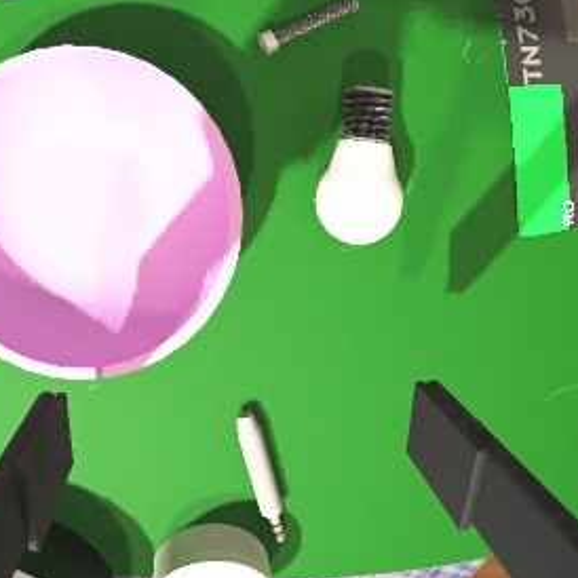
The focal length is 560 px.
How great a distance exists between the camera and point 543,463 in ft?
0.65

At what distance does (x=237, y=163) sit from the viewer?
0.15m

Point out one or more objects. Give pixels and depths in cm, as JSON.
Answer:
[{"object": "card", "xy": [564, 98], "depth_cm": 16.1}, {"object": "bolt", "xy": [304, 26], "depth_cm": 13.7}, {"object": "plug", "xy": [260, 471], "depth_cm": 16.4}, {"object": "bowl", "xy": [79, 212], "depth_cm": 13.8}, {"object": "bulb", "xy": [361, 171], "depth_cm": 13.4}]

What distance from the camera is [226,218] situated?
12.9 centimetres

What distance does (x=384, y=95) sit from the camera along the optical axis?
136 millimetres

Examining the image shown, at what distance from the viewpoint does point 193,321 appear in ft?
0.43

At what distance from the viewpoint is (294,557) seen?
0.608 feet

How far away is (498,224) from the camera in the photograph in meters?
0.17

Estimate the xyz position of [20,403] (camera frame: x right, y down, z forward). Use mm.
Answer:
(-79, 37, 153)

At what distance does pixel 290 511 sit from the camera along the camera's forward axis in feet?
0.59
